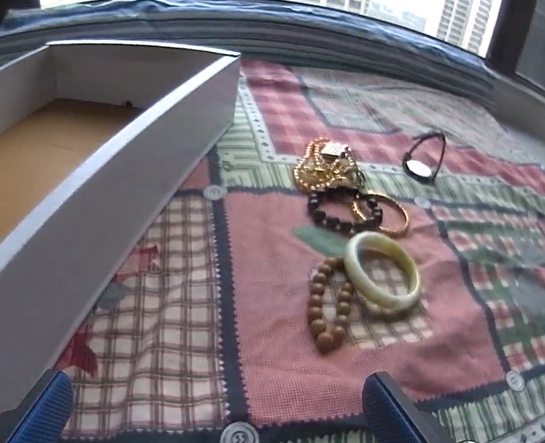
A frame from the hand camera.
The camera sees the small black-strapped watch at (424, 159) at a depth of four hundred seventy-eight millimetres.
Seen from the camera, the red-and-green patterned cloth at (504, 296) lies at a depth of three hundred fifteen millimetres.
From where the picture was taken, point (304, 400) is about two hundred millimetres away.
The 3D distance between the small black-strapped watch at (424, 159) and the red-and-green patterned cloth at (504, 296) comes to two hundred thirty-three millimetres.
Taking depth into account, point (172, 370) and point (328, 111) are four hundred seventy-two millimetres apart.
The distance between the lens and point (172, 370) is two hundred millimetres.
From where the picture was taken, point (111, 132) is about four hundred seven millimetres away.
